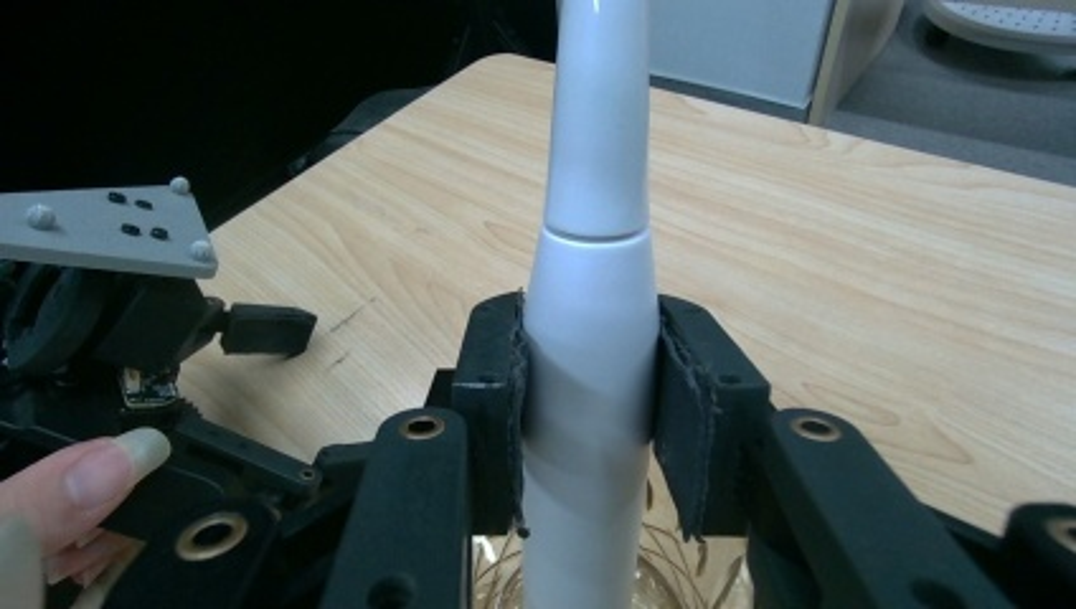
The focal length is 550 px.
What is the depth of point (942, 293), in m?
0.253
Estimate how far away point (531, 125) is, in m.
0.399
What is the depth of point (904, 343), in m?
0.239
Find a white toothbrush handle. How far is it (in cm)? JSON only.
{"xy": [590, 333], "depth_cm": 8.4}
